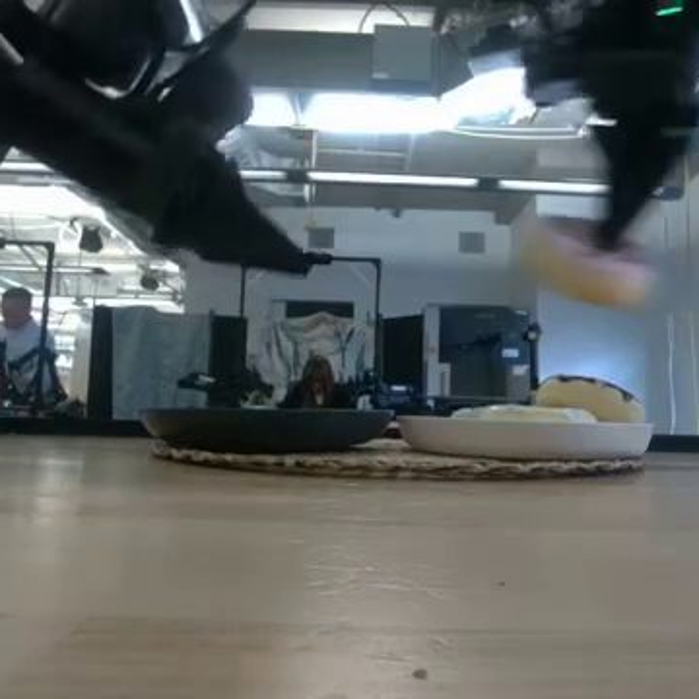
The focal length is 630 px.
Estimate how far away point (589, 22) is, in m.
0.369
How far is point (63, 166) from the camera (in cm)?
38.3
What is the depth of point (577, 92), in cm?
32.1
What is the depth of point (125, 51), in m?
0.389
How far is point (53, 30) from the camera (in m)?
0.378
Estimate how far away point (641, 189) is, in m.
0.381
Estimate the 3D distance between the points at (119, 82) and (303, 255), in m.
0.170
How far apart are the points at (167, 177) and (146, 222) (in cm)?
2.5
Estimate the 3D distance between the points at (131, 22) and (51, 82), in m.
0.061
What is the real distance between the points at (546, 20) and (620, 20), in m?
0.042
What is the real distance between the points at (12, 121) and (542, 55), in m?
0.313
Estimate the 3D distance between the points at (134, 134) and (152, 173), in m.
0.081
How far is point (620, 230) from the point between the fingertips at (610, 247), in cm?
1.5
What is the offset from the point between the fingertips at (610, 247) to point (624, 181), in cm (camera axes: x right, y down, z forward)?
0.0, -3.7, -2.2
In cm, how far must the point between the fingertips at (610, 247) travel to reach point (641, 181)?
4.5
